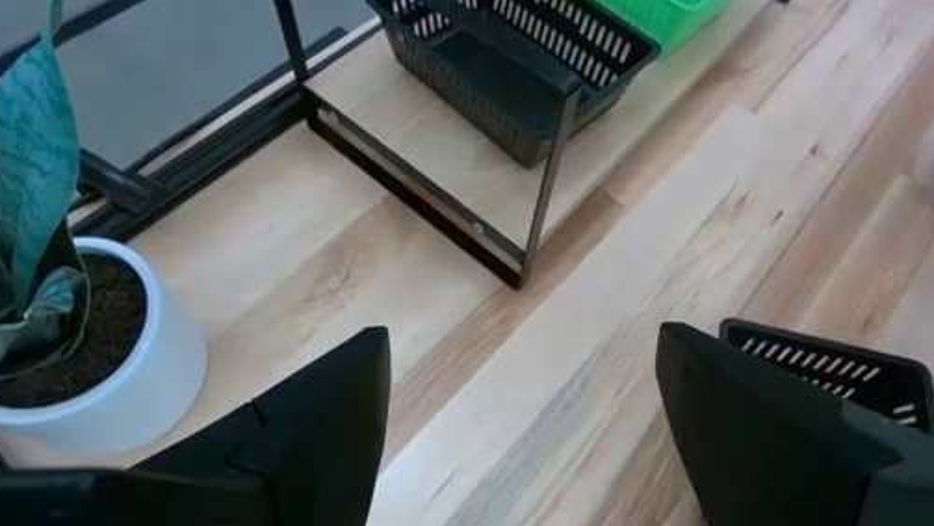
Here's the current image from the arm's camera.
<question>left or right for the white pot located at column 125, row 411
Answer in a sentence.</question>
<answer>To line up with the white pot located at column 125, row 411, the gripper must shift left.</answer>
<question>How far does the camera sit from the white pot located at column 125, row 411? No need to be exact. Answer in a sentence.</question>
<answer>The camera sees the white pot located at column 125, row 411 at a depth of 29 cm.</answer>
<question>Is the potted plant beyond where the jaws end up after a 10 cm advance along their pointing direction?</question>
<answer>Yes.</answer>
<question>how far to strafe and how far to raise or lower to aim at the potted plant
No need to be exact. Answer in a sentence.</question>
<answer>For the TCP to aim directly at the potted plant, the required in-plane correction is 20 cm to the left and 8 cm down.</answer>
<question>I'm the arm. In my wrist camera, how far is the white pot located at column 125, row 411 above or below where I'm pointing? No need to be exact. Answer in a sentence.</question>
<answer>Seen from the wrist camera, the white pot located at column 125, row 411 sits off the gripper axis vertically, at 12 cm down.</answer>
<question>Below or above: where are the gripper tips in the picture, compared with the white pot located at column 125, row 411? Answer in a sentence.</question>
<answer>The gripper tips appear above the white pot located at column 125, row 411 in the picture.</answer>
